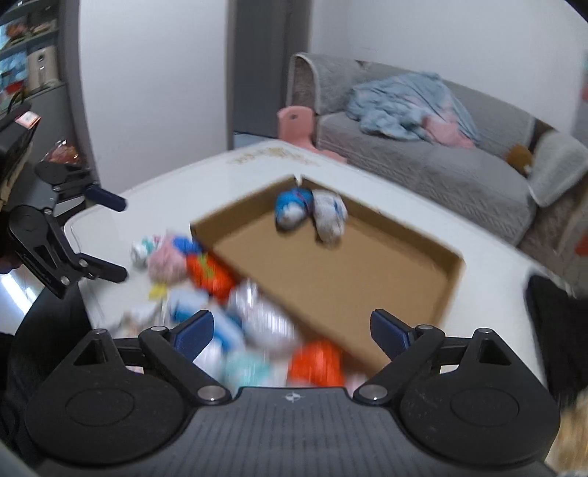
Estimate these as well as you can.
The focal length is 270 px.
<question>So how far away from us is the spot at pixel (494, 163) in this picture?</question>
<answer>1.078 metres.</answer>
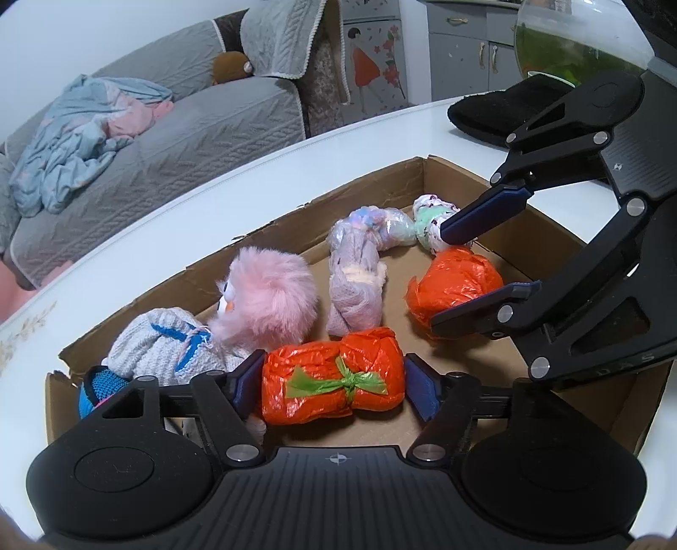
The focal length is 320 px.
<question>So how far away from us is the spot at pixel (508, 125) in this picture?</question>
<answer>0.292 metres.</answer>
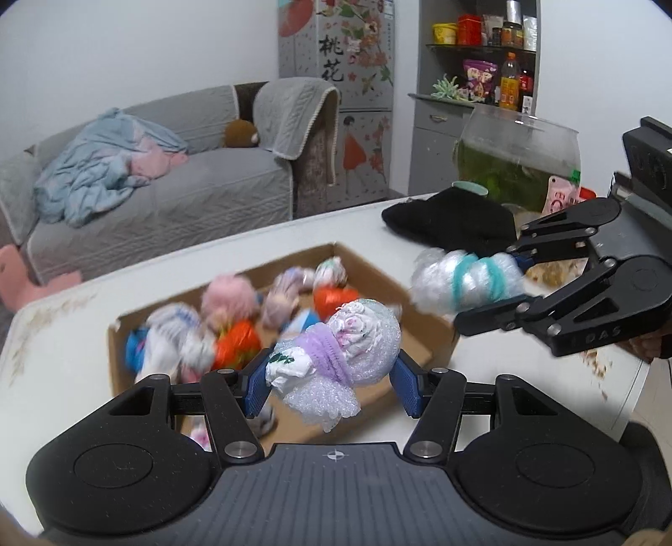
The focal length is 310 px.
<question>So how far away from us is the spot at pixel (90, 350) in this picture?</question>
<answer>0.325 metres.</answer>
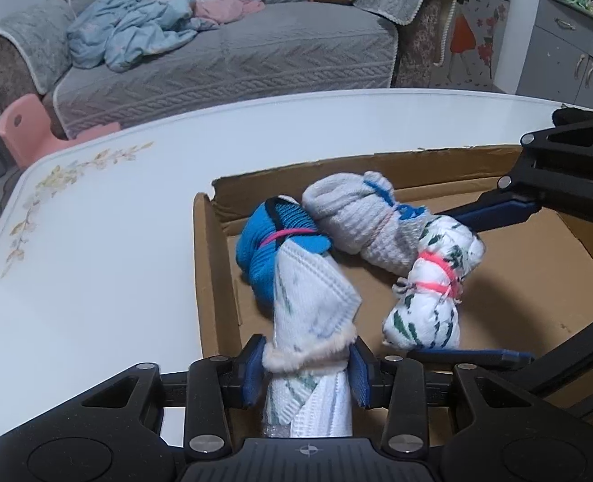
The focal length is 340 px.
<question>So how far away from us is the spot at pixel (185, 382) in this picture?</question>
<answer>0.103 metres.</answer>
